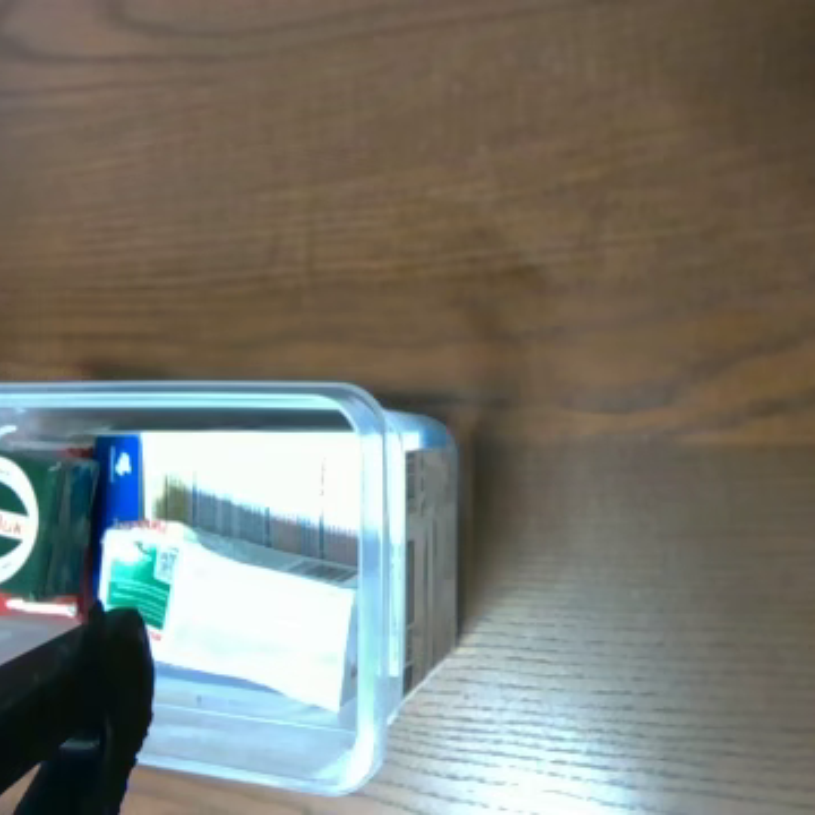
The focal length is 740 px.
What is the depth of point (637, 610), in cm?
30.2
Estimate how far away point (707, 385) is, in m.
0.297
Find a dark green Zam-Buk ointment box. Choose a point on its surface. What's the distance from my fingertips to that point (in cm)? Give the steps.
Where the fingertips would meet: pixel (510, 674), depth ~ 9.5 cm
Dark green Zam-Buk ointment box: pixel (12, 535), depth ~ 31.7 cm
Ahead = object depth - fingertip depth = 31.7 - 9.5 = 22.2 cm
Right of the fingertips ~ -21.7 cm
Down from the fingertips ~ 2.2 cm
Distance = sqrt(ahead**2 + right**2 + down**2) = sqrt(22.2**2 + (-21.7)**2 + 2.2**2) = 31.1 cm
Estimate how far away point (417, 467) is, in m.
0.274
